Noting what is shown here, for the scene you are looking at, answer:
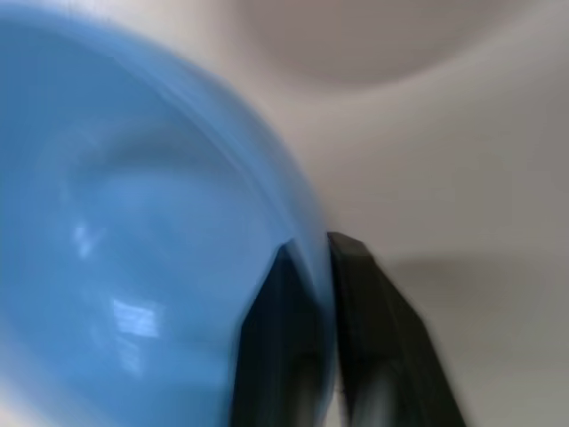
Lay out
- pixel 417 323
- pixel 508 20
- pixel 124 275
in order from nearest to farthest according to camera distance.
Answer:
pixel 417 323 → pixel 508 20 → pixel 124 275

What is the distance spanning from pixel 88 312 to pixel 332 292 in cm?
11.7

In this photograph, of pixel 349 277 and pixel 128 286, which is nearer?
pixel 349 277

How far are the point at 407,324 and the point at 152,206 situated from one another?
0.317 ft

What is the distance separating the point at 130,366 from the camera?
0.141 metres

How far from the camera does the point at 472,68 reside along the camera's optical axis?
0.108 metres

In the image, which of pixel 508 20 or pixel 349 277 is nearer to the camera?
pixel 349 277

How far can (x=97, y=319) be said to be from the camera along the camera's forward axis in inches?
5.67

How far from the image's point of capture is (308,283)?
72mm

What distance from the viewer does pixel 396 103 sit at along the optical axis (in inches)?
4.79

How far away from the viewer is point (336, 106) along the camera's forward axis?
0.130 metres

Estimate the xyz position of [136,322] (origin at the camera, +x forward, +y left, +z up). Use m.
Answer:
(0.142, 0.061, -0.044)

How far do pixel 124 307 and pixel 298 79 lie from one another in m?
0.116

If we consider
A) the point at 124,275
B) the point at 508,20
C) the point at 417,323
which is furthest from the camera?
the point at 124,275

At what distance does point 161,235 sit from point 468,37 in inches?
4.82

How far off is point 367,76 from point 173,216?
0.086 m

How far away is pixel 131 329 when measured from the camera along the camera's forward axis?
0.466 ft

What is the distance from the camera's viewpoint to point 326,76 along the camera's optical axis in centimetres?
13.2

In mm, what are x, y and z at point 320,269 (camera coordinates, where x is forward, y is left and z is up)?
(81, -8, -13)

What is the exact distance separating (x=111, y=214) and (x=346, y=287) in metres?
0.102

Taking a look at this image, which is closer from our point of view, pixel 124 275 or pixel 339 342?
pixel 339 342

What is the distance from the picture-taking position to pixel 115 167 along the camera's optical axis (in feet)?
0.412

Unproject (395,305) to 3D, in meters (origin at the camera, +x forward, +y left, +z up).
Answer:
(0.067, -0.021, -0.017)
